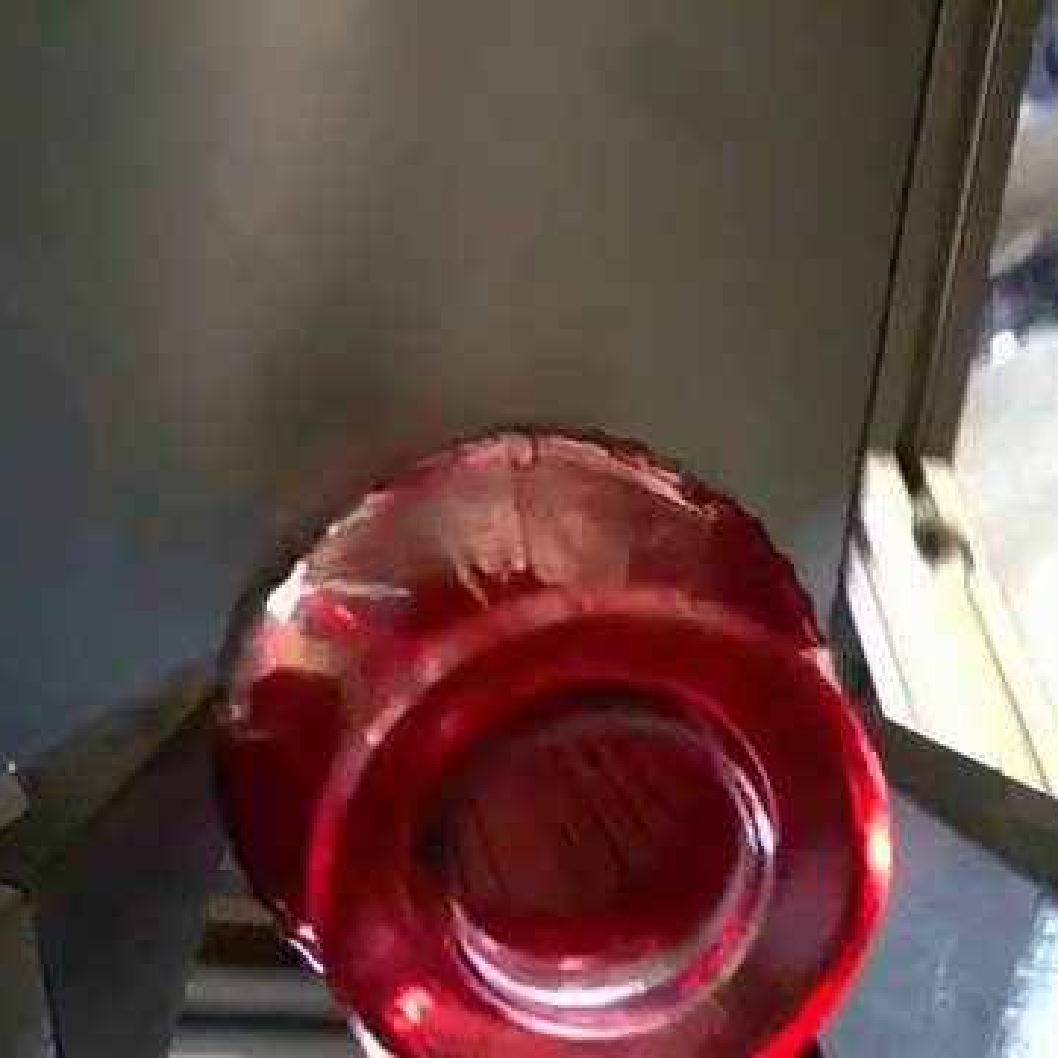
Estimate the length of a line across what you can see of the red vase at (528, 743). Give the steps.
True size: about 5.2 cm
Endpoints: (221, 743), (868, 743)
Size in pixels = 868 - 221 = 647 px
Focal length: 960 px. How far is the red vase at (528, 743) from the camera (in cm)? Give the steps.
Distance = focal length * true size / size in pixels = 960 * 5.2 / 647 = 7.7 cm
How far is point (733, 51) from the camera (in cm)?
17.5
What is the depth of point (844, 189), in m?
0.181
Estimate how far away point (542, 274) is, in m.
0.179
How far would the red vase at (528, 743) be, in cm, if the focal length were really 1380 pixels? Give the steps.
Distance = focal length * true size / size in pixels = 1380 * 5.2 / 647 = 11.1 cm
